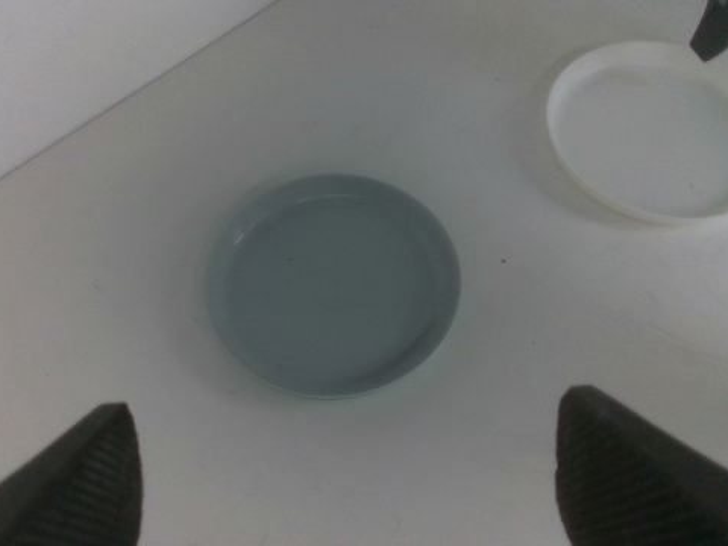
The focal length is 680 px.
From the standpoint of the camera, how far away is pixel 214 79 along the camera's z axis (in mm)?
650

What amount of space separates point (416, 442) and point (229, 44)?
434mm

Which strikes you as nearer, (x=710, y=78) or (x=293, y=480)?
(x=293, y=480)

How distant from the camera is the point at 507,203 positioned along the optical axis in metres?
0.566

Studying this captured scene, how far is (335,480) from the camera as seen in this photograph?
44.9 centimetres

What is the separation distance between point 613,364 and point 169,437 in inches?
12.25

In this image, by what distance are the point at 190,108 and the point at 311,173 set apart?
0.453 feet

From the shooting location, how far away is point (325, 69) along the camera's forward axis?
2.159ft

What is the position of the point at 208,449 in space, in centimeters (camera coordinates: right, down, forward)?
(-10.5, 12.0, 46.1)

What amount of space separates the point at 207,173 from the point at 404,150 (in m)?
0.173

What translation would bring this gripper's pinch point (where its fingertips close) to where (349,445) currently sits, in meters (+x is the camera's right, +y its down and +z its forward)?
(-0.009, 0.087, 0.342)

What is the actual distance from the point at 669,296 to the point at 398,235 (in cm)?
20.5

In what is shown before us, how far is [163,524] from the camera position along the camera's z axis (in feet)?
1.428

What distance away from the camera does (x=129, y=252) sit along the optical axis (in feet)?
1.797

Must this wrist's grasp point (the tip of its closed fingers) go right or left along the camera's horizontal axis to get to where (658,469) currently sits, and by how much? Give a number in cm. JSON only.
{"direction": "right", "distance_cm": 3.8}

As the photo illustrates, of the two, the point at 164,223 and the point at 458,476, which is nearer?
the point at 458,476

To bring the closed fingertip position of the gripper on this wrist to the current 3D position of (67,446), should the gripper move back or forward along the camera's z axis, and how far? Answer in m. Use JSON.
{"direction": "back", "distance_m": 0.022}

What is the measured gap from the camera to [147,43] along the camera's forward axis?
0.602m

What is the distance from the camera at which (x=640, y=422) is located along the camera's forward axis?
0.102m

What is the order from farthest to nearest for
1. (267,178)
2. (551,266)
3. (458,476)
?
(267,178) → (551,266) → (458,476)

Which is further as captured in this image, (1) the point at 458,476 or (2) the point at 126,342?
(2) the point at 126,342

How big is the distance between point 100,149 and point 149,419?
263 mm

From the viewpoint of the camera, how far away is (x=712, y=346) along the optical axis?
49.1 cm

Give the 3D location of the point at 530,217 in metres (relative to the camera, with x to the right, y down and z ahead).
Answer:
(0.133, -0.044, 0.557)

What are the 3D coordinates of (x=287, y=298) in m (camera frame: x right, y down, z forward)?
(-0.059, 0.019, 0.522)

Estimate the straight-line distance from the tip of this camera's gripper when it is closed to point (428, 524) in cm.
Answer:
34.2

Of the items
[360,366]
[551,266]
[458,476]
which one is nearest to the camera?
[458,476]
